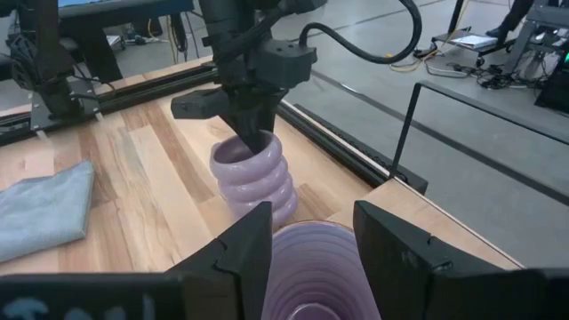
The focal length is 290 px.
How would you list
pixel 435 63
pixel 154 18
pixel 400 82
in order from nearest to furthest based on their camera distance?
pixel 154 18 → pixel 400 82 → pixel 435 63

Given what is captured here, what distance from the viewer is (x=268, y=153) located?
313 mm

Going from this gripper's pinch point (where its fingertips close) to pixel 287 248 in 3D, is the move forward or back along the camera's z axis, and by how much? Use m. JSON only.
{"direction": "forward", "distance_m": 0.095}

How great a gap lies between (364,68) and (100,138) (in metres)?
2.70

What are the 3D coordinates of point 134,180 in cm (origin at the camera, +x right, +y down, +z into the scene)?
(-24.3, 2.9, 46.5)

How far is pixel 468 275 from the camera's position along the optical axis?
5.0 cm

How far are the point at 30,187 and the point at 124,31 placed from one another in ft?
12.75

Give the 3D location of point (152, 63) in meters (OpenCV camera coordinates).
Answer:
(-1.412, -1.048, 3.052)

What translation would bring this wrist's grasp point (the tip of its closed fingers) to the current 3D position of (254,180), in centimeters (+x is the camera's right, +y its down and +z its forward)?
(-4.3, 0.1, 20.3)

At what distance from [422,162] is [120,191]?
5.615 ft

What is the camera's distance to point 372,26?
371.7cm

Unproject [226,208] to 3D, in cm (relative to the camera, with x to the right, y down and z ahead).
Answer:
(-8.3, 6.6, 40.8)

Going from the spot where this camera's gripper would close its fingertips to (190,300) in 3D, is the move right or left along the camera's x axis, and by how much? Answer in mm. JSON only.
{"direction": "left", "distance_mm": 23}

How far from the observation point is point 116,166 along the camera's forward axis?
0.49 m

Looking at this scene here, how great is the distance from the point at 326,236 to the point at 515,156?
207.4 centimetres

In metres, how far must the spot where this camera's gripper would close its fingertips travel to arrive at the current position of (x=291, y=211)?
0.26

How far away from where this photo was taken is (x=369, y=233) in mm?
89

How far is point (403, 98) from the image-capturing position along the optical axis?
2366 mm

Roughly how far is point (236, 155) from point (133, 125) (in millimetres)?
360

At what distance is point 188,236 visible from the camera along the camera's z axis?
375 millimetres

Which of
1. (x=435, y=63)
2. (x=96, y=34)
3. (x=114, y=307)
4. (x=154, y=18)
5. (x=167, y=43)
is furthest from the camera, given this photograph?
(x=167, y=43)

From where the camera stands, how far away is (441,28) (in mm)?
3398

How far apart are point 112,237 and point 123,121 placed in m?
0.32

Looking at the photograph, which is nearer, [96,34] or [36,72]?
[36,72]

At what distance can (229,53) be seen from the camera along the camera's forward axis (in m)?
0.29

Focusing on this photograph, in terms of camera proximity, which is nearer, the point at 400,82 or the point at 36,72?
the point at 36,72
